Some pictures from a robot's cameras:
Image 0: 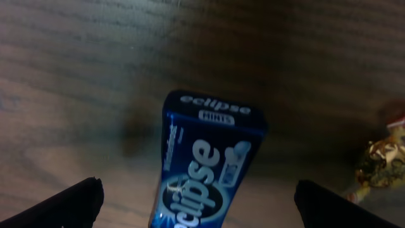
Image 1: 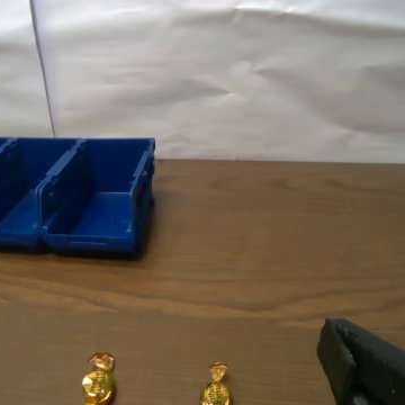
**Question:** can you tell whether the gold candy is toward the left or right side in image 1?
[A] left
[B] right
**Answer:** [A]

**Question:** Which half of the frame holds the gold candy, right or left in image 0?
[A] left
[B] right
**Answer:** [B]

